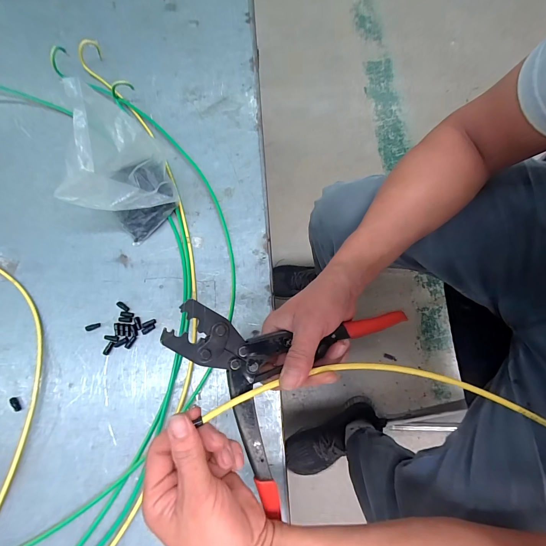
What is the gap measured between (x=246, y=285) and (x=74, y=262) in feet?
0.98

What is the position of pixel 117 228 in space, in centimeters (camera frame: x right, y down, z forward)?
(-27.7, -7.9, 51.3)

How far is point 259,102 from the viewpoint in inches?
23.49

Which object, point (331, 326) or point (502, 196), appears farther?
point (502, 196)

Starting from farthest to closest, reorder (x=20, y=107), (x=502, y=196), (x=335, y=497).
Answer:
(x=335, y=497), (x=20, y=107), (x=502, y=196)

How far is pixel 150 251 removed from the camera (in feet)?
1.65

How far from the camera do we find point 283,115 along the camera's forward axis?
1.18 meters

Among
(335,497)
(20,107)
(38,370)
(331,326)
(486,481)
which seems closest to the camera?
(331,326)

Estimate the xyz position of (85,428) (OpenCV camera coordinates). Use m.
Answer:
(-0.272, 0.226, 0.419)

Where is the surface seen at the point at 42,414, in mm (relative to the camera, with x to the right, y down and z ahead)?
(-342, 209, 427)

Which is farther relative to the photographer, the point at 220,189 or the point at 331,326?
the point at 220,189

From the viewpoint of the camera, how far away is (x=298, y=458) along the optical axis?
746 millimetres

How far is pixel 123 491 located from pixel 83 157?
0.45m

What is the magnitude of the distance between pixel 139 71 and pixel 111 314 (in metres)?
0.52

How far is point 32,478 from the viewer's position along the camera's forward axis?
40.3 cm

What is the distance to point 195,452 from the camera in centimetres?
23.9

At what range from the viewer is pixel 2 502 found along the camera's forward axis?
15.55 inches

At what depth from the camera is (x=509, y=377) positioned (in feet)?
1.35

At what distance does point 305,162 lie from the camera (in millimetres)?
1066

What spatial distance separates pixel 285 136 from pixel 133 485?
1.04 metres

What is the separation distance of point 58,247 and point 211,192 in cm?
28.2

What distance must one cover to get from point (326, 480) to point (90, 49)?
45.53 inches
